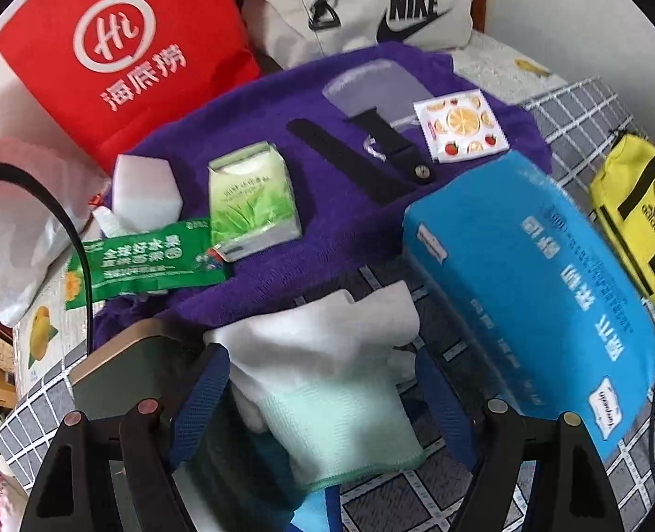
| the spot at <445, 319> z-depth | 0.152m |
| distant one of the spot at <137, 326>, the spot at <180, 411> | the spot at <137, 326> |
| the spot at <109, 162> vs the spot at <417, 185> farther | the spot at <109, 162> |
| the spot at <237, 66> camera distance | 0.241m |
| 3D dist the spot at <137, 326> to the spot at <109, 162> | 0.274m |
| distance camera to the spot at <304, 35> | 0.229m |
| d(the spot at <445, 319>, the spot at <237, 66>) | 0.305m |
